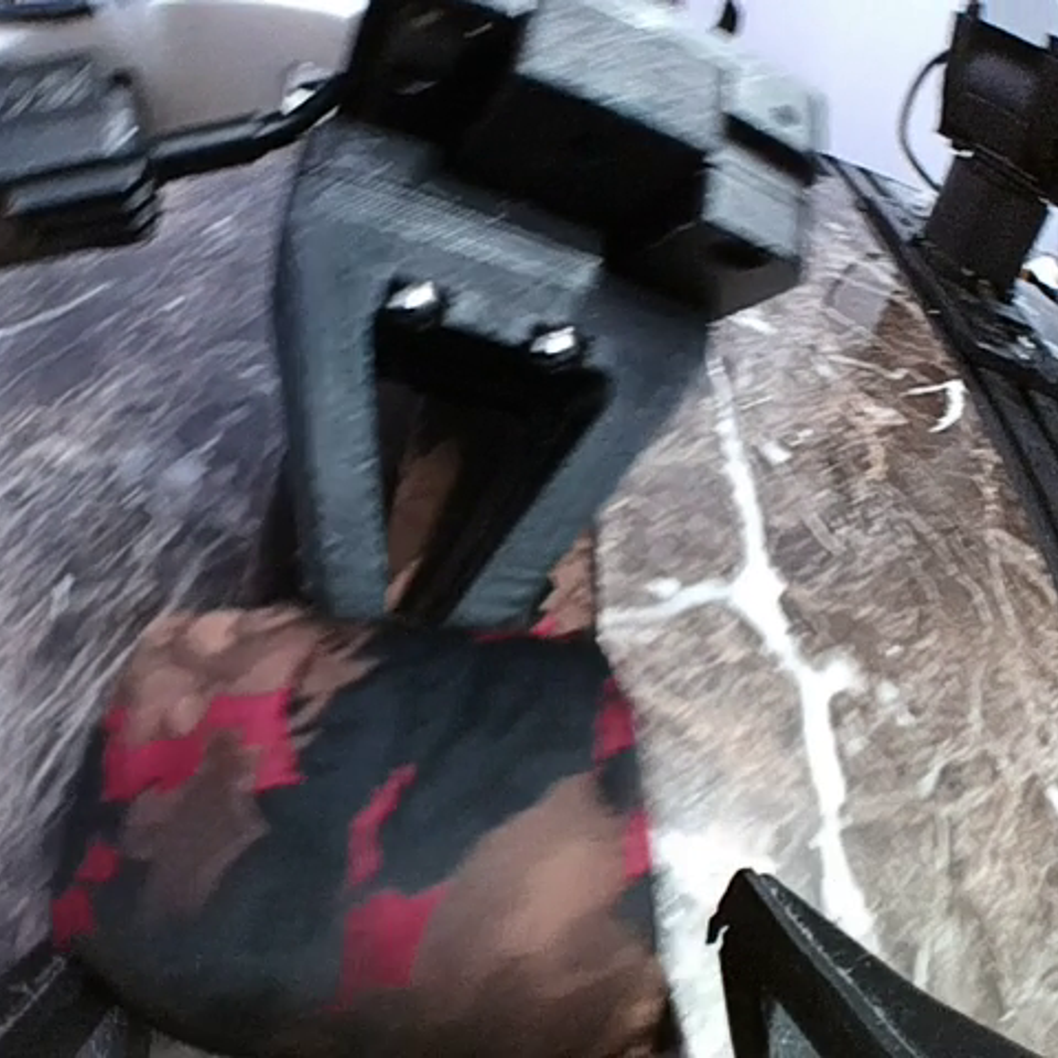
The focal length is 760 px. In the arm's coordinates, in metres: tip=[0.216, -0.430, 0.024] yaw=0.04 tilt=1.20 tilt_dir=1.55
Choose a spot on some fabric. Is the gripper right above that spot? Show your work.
Fabric: pixel (349, 838)
Spot straight below the gripper: (440, 933)
Gap right in the image ~ -0.013 m
Gap up in the image ~ -0.001 m
Image right, in the arm's axes = (cos(yaw), sin(yaw)) = (cos(0.04), sin(0.04)) = (0.999, 0.040)
Image up, in the arm's axes = (-sin(yaw), cos(yaw)) = (-0.040, 0.999)
Move = gap right * image right + gap up * image up = -0.013 * (0.999, 0.040) + (-0.001) * (-0.040, 0.999) = (-0.013, -0.002) m
New position = tip + move = (0.216, -0.430) + (-0.013, -0.002) = (0.203, -0.432) m
Distance to move = sqrt((-0.013)**2 + (-0.002)**2) = 0.013 m
Lined up (within 0.02 m)? 0.013 < 0.02, so yes
